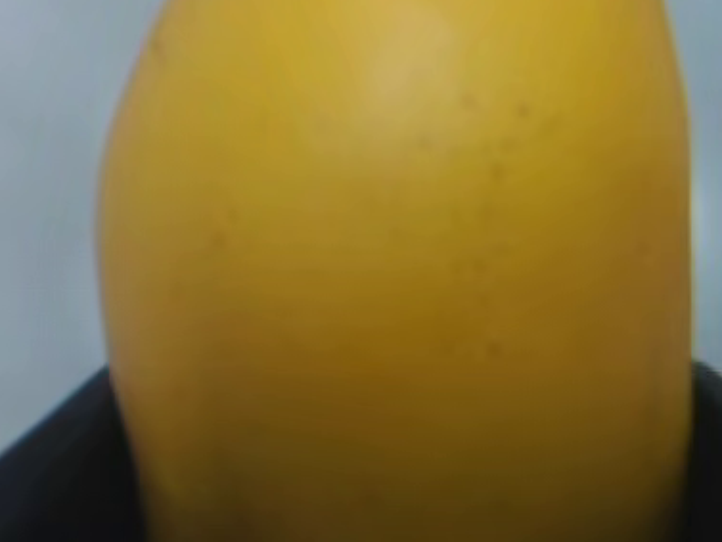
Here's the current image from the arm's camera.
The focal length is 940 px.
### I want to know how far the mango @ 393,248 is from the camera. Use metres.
Somewhere near 0.082 metres.

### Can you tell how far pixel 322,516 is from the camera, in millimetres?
Around 93 millimetres.

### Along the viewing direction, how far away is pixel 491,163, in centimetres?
Close to 8.2 centimetres.

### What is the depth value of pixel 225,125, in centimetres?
It's roughly 8.6 centimetres from the lens.

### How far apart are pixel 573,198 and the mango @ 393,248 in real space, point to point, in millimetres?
About 17 millimetres apart.

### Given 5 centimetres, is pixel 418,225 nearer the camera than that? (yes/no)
No

